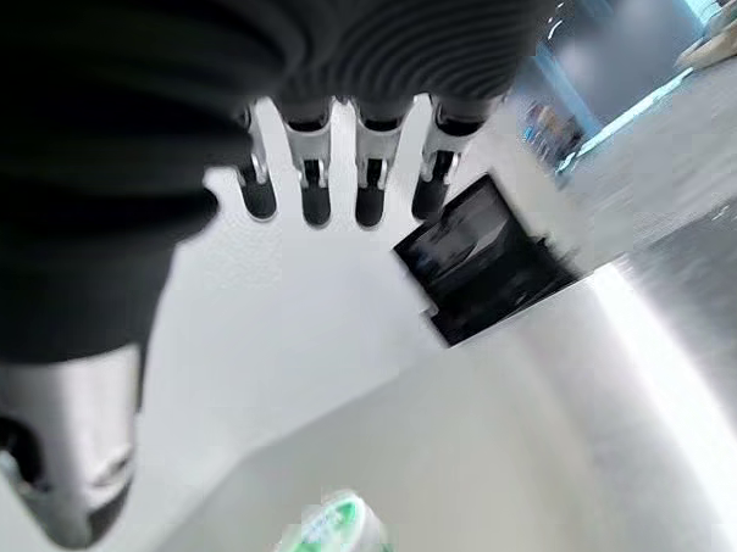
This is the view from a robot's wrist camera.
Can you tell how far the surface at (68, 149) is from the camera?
4.4 centimetres
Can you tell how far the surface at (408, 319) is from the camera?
101.4 centimetres
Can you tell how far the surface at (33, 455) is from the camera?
5.4 centimetres
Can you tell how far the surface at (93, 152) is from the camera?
4.5 centimetres
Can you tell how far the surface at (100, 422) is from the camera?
5.7 centimetres
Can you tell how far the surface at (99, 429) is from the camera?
5.7 centimetres
